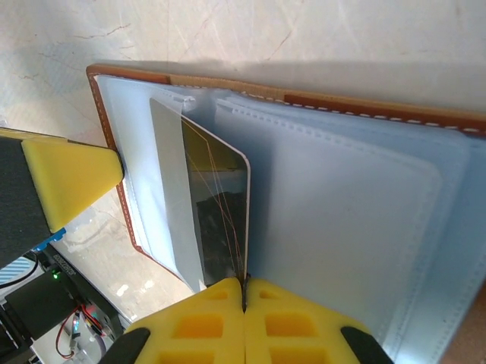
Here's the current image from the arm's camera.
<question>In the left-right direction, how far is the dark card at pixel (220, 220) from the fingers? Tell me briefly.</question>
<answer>Maybe 7 mm to the left.</answer>
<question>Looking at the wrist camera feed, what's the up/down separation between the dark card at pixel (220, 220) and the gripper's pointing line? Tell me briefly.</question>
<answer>It's 21 mm up.</answer>
